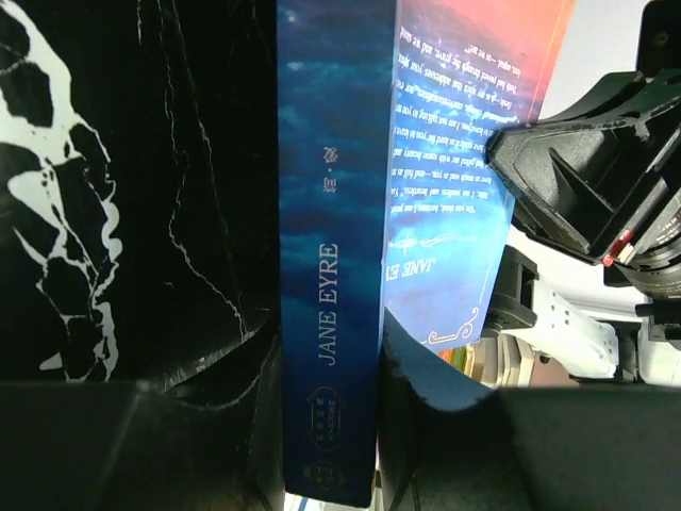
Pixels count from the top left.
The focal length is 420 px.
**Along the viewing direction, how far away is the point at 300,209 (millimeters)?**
Looks like 93mm.

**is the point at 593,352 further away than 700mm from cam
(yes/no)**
no

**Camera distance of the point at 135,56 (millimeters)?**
Roughly 92mm from the viewpoint.

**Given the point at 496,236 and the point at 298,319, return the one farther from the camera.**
That's the point at 496,236.

